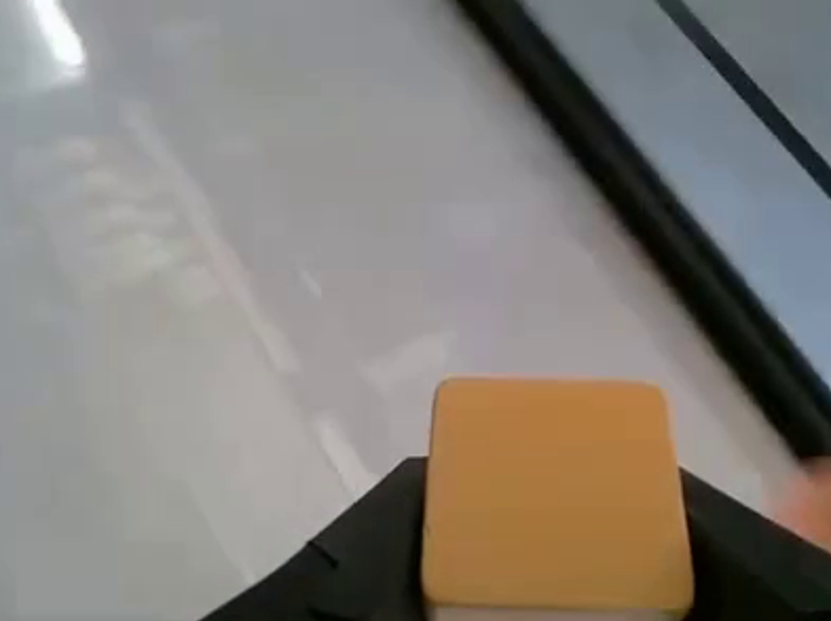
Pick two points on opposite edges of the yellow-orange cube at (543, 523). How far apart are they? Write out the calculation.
Real span ≈ 3.1 cm
Endpoints: (424, 521), (686, 527)
Apparent span = √((686 - 424)² + (527 - 521)²) = 262 px
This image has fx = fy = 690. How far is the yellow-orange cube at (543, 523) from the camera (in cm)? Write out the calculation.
Distance from the camera = focal length × real span / apparent span = 690 × 3.1 / 262 = 8.2 cm
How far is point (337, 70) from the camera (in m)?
0.33
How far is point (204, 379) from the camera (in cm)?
26.0
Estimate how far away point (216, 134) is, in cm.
30.2
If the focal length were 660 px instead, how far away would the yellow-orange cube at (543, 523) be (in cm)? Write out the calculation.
Distance from the camera = focal length × real span / apparent span = 660 × 3.1 / 262 = 7.8 cm
